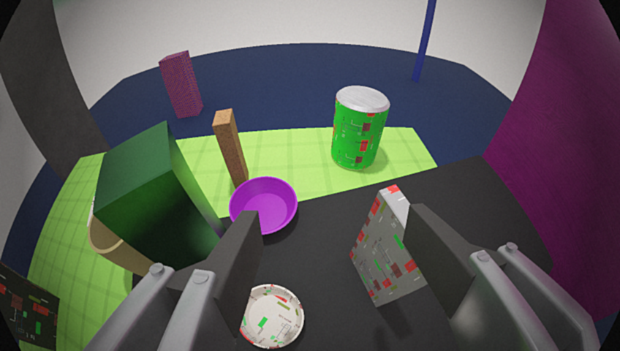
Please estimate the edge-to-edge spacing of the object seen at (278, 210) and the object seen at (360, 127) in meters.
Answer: 0.090
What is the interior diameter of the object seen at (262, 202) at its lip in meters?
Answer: 0.082
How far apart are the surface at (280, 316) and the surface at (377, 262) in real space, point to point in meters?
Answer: 0.111
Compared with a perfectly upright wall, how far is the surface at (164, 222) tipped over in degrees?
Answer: 0
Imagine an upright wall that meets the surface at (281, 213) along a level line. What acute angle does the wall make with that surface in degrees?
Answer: 89
